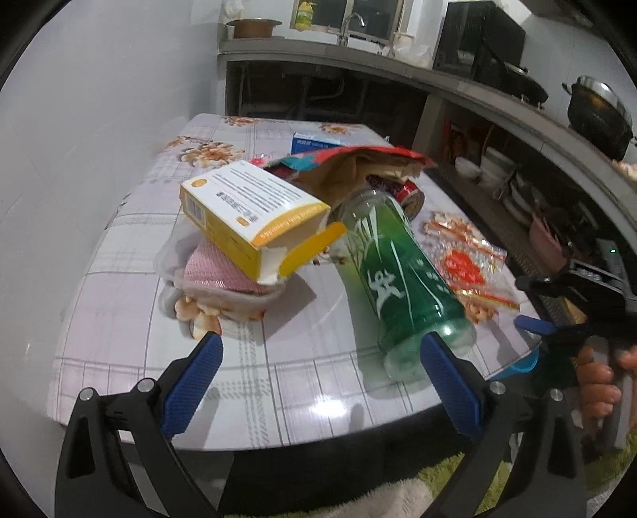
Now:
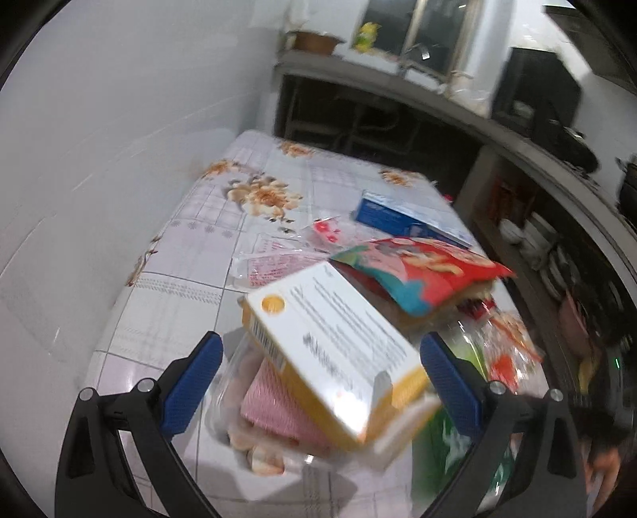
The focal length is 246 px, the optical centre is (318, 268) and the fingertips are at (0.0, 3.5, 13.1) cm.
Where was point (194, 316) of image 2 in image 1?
[155, 233]
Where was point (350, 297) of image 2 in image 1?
[257, 173]
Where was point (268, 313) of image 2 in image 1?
[194, 187]
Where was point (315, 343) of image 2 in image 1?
[225, 195]
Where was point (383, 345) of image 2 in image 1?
[279, 192]
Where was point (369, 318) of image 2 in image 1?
[270, 180]
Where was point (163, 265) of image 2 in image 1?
[131, 208]
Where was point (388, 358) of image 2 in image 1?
[283, 198]
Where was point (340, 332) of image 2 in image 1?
[245, 188]
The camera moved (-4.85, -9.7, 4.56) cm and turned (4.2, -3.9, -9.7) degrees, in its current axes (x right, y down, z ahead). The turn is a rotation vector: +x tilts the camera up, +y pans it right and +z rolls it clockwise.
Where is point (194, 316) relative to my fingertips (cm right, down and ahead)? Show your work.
Match in image 1: (155, 233)
Lens distortion: too large to triangulate
Estimated depth: about 20.7 cm
Right of the camera: about -11.6 cm
Down from the camera: about 4.5 cm
From the fingertips = (right, down, depth) - fingertips = (-11.6, 4.5, 20.7) - (0.0, 3.5, 13.1) = (-11.6, 1.0, 7.6) cm
Between the fingers? no
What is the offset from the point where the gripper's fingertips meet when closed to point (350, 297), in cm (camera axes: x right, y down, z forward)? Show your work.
Match in image 1: (257, 173)
Lens distortion: too large to triangulate
Estimated depth: about 16.7 cm
Right of the camera = (x - centre x) * depth / focal length = (350 - 318) * 16.7 / 246 = 2.2 cm
Down from the camera = (y - centre y) * depth / focal length = (297 - 268) * 16.7 / 246 = 2.0 cm
From the fingertips = (right, down, depth) - fingertips = (2.2, 2.0, 16.7) - (0.0, 3.5, 13.1) = (2.2, -1.5, 3.6) cm
Between the fingers? no
